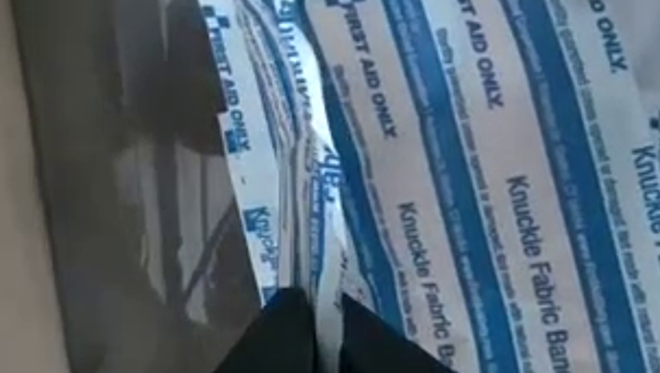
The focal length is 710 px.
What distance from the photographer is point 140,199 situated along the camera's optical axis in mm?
150

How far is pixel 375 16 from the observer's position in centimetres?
11.7

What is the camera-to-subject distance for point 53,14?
0.452 ft

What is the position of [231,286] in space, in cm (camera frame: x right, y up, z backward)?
(-2.2, -2.2, -15.7)

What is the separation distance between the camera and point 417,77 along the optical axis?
0.388ft

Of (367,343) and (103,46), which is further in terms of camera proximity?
(103,46)

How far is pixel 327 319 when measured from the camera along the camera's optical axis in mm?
96

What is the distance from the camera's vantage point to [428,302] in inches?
4.81

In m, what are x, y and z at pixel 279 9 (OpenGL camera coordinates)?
(-0.009, 0.029, -0.119)

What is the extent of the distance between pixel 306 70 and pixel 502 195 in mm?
38

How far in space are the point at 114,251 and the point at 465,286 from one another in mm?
79

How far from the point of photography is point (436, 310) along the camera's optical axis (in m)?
0.12

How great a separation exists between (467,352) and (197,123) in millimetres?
68

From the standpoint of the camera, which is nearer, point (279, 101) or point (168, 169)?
point (279, 101)

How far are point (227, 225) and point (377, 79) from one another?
51 mm

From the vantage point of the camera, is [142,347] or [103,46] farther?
[142,347]

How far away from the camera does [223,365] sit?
7.8cm

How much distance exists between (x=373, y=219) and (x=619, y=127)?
4.3 centimetres

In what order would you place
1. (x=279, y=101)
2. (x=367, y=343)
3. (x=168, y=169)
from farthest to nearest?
(x=168, y=169) > (x=279, y=101) > (x=367, y=343)

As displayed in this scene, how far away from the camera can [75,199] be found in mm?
152

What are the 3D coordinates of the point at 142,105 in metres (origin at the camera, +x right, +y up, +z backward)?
(-0.039, 0.016, -0.142)

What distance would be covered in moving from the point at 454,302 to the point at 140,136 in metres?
0.07

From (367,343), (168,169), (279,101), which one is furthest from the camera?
(168,169)
